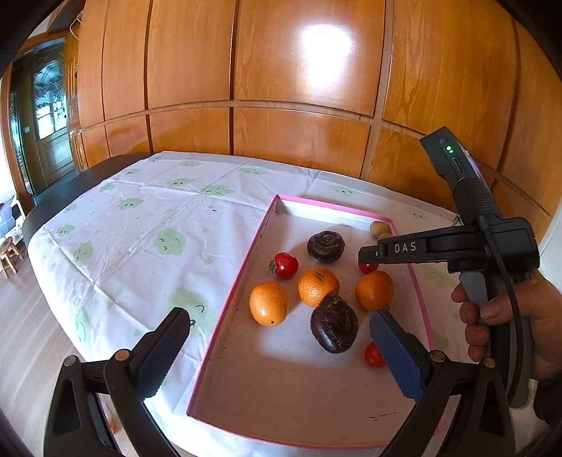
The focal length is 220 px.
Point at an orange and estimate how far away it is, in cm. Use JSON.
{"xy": [317, 281], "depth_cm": 18.6}
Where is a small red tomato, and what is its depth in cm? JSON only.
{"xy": [283, 264], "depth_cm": 21.7}
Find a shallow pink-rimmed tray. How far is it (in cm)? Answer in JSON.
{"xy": [270, 384], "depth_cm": 14.3}
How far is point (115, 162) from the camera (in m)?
0.576
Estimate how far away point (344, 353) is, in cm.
16.7
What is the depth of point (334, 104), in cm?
41.9
